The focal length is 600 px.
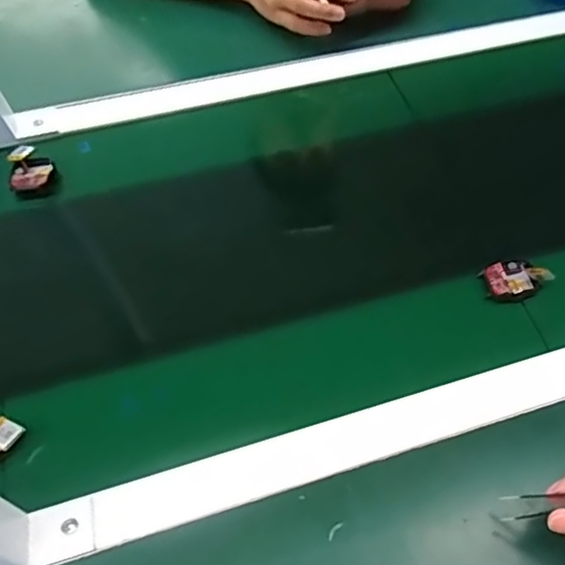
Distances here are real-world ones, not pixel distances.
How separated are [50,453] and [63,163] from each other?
31.0 centimetres

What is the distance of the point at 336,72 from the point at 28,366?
0.572m

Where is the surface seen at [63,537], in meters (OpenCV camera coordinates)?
(-0.138, 0.168, 0.405)

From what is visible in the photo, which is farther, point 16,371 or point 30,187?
point 16,371

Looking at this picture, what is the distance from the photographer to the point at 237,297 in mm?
999

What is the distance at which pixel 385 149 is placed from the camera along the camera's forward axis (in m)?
0.881

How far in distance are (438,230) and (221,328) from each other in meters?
0.382

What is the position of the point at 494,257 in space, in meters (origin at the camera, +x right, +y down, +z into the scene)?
(0.305, -0.035, 0.826)

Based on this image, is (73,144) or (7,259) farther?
(7,259)

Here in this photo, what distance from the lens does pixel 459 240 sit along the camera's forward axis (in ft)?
2.823

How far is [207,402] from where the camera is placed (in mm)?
486

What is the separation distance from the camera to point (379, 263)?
3.172ft

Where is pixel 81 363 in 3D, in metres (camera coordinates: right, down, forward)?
(-0.286, 0.128, 0.952)

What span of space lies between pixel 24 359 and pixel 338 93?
55.3 centimetres

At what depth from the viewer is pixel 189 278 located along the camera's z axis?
3.213 ft

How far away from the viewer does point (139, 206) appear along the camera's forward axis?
932 mm

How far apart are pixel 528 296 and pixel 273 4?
454 mm

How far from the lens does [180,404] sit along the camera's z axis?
1.598 ft

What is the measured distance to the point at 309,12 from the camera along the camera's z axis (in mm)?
700

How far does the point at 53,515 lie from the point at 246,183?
0.626 meters
